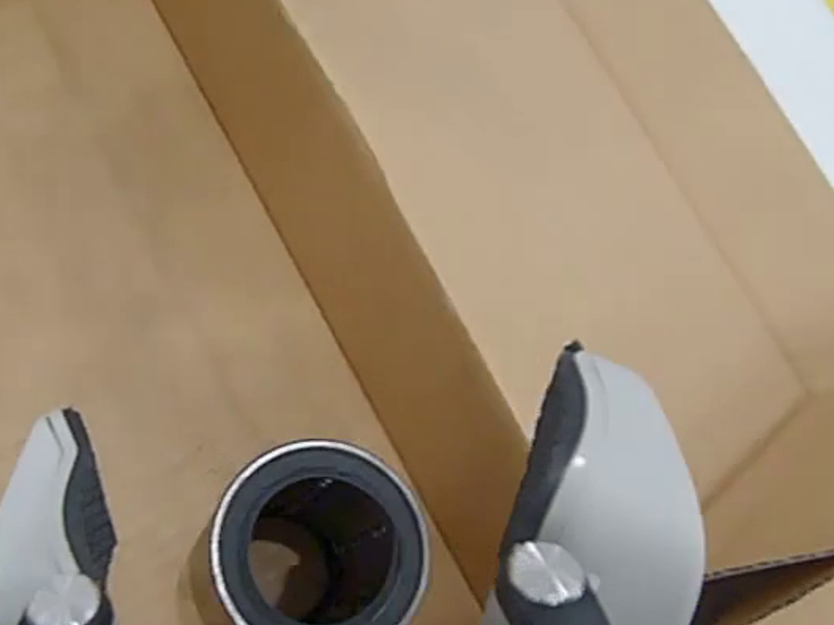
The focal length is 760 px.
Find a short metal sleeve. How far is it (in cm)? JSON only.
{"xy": [319, 570], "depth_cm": 23.0}
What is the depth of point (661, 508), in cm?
9.4
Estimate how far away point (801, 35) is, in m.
1.363
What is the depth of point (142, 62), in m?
0.273
